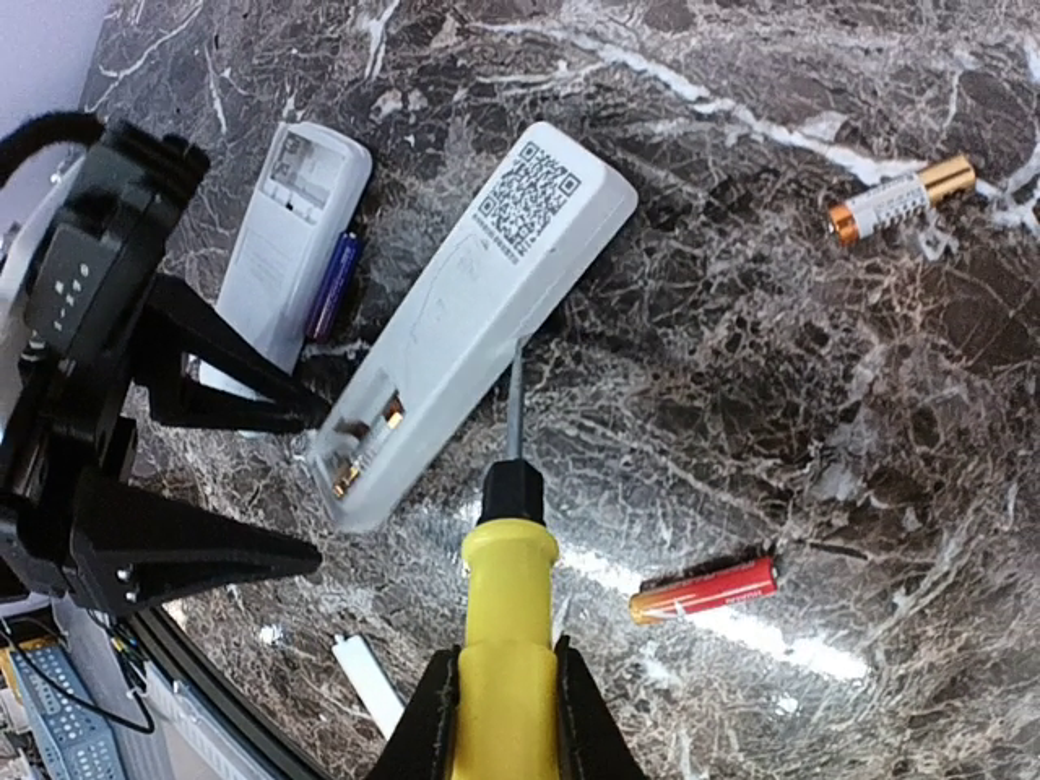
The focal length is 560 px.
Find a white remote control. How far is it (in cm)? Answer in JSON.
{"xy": [546, 212], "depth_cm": 14.2}
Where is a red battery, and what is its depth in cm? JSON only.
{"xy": [749, 580], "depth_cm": 13.2}
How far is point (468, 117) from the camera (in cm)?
17.7
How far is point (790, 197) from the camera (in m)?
0.129
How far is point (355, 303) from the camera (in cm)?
20.8
